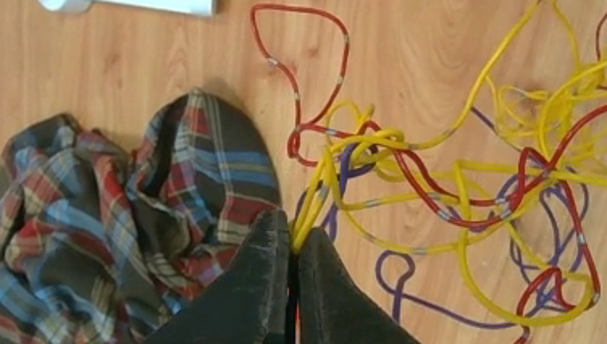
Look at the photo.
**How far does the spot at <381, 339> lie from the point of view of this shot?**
3.3 inches

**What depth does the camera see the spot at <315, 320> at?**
3.6 inches

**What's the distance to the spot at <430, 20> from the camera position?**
14.9 inches

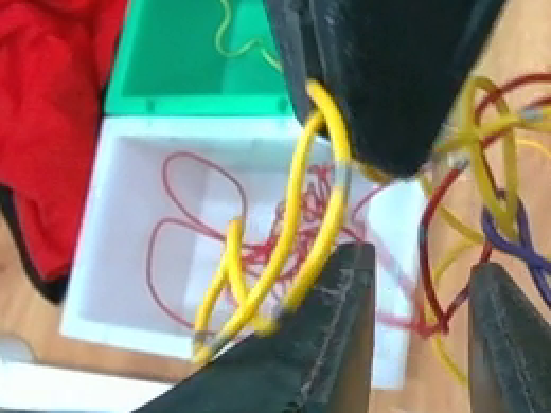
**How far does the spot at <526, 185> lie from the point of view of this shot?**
17.4 inches

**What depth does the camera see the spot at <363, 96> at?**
3.8 inches

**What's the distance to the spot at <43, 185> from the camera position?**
23.8 inches

